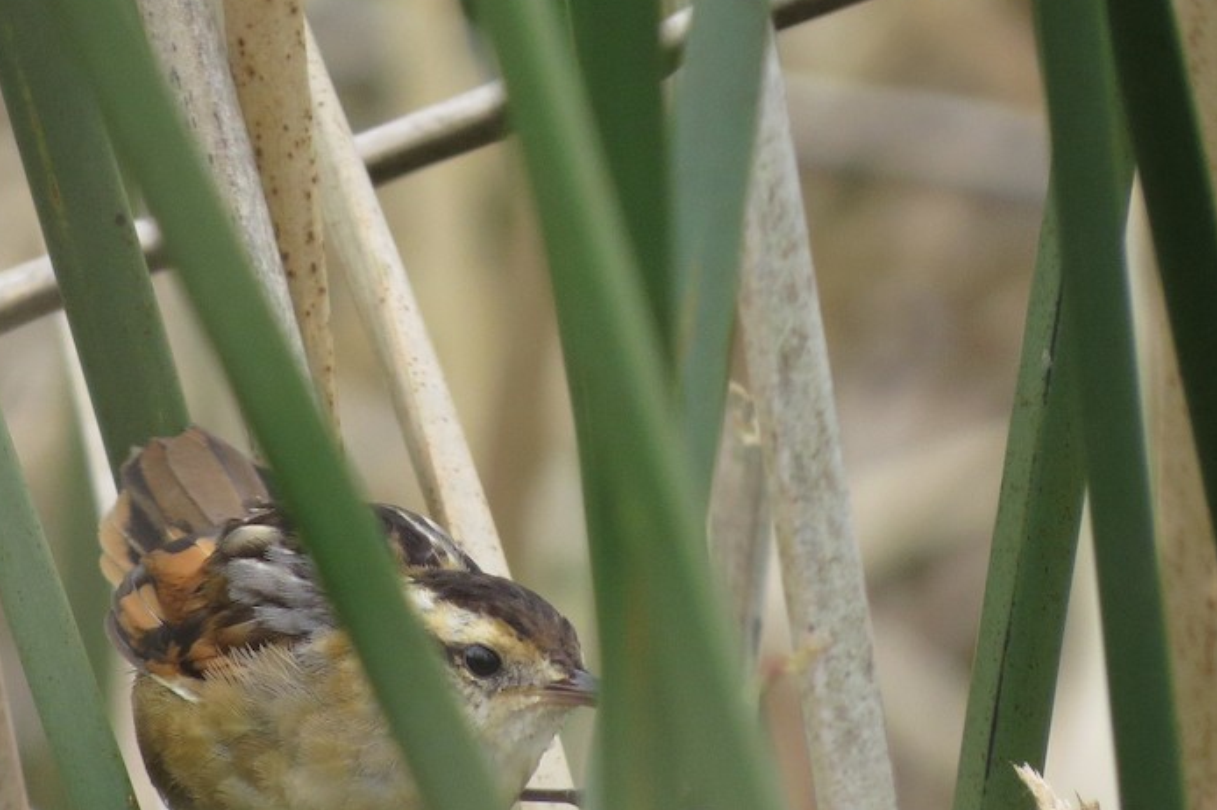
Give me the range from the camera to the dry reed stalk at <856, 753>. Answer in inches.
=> Roughly 17.8 inches.
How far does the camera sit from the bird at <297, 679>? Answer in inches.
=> 21.5 inches.
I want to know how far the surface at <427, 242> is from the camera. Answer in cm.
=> It's about 73.6 centimetres away.
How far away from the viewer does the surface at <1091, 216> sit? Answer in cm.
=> About 33.7 centimetres from the camera.
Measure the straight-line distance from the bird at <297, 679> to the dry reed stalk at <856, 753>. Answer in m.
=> About 0.125 metres, straight-line.
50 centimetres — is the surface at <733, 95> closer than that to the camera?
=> yep
